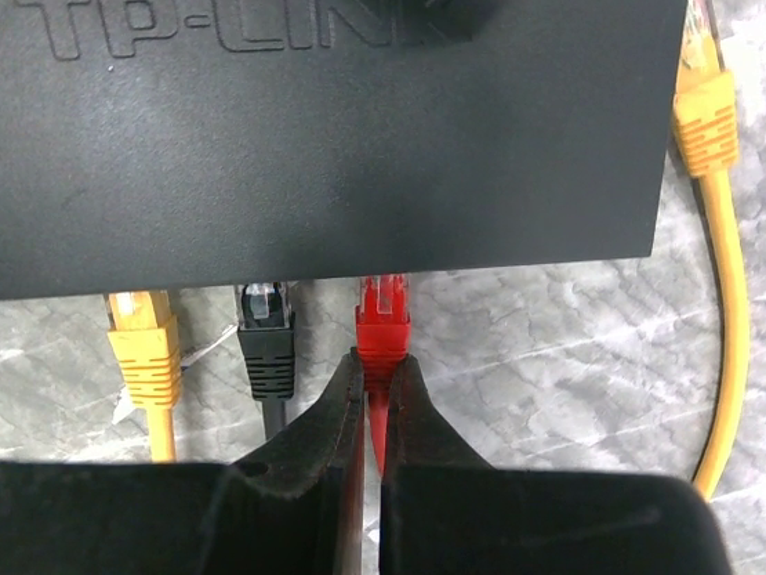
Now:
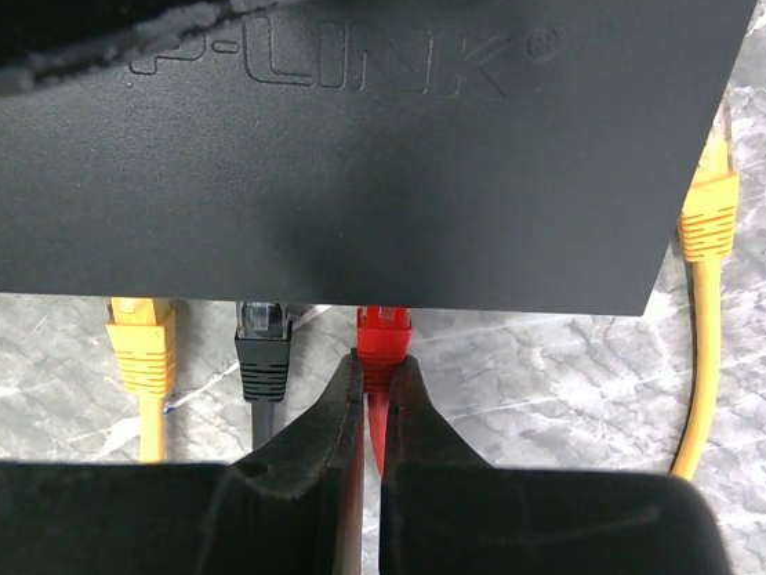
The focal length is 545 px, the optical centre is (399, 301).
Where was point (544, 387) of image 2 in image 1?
[578, 328]
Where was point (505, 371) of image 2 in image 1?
[536, 310]
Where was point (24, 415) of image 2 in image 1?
[28, 381]
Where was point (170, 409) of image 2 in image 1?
[183, 368]
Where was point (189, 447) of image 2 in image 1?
[204, 412]
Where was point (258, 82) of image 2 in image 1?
moved
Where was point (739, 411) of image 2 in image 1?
out of view
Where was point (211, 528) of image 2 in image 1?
on the gripper
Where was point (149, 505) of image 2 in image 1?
on the gripper
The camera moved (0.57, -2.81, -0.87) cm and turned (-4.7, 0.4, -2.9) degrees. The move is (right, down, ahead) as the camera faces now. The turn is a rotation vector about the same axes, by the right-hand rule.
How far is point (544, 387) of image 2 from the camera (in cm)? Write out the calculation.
In image 1: (578, 328)
Lens distortion: small
With the camera's turn undone = (578, 328) rotated by (4.7, -0.4, 2.9) degrees = (573, 292)
Parallax in y = 292 - 387 = -95 px
Pixels from centre = 292 - 301 = -9 px
Depth = (focal length · move down - pixels from centre · move ahead) / parallax = (545 · (-2.81) - (-9) · (-0.87)) / (-95) = (-1531.45 - 7.83) / (-95) = -1539.28 / (-95) = 16.2 cm
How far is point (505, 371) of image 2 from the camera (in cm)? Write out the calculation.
In image 1: (536, 310)
Lens distortion: small
With the camera's turn undone = (536, 310) rotated by (4.7, -0.4, 2.9) degrees = (533, 272)
Parallax in y = 272 - 371 = -99 px
Pixels from centre = 272 - 301 = -29 px
Depth = (focal length · move down - pixels from centre · move ahead) / parallax = (545 · (-2.81) - (-29) · (-0.87)) / (-99) = (-1531.45 - 25.23) / (-99) = -1556.68 / (-99) = 15.7 cm
